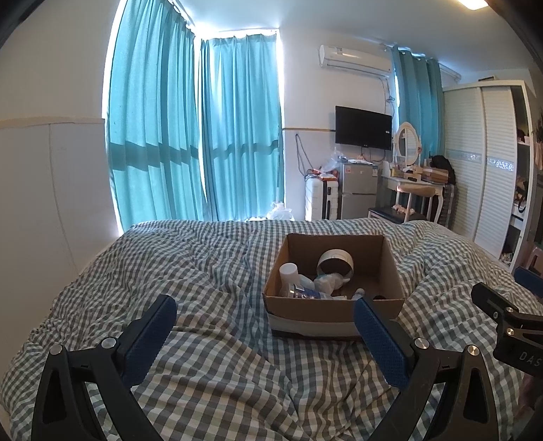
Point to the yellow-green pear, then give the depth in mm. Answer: No yellow-green pear in this image.
